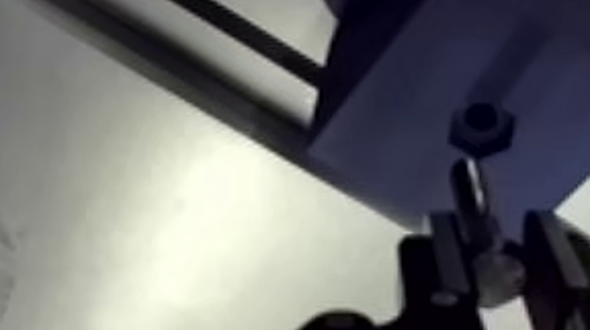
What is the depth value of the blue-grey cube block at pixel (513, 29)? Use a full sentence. The z-distance from the camera to the blue-grey cube block at pixel (513, 29) is 20.1 centimetres.
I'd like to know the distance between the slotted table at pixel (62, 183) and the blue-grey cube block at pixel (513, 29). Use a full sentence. A string stretched from the slotted table at pixel (62, 183) to the blue-grey cube block at pixel (513, 29) would measure 20.9 centimetres.
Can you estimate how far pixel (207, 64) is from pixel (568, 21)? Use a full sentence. The distance separating pixel (568, 21) and pixel (207, 64) is roughly 14.4 centimetres.
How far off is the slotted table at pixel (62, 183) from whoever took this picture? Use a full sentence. From where the picture was taken, the slotted table at pixel (62, 183) is about 33.0 centimetres away.
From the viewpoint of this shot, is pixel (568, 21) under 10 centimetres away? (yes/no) No
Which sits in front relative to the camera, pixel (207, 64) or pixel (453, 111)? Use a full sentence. Pixel (207, 64) and pixel (453, 111) differ in depth, and the closer of them is pixel (453, 111).
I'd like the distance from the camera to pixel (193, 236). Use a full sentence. The distance from the camera to pixel (193, 236) is 33.7 centimetres.
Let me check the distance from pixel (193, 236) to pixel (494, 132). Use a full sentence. In the real scene, pixel (193, 236) and pixel (494, 132) are separated by 15.9 centimetres, point to point.
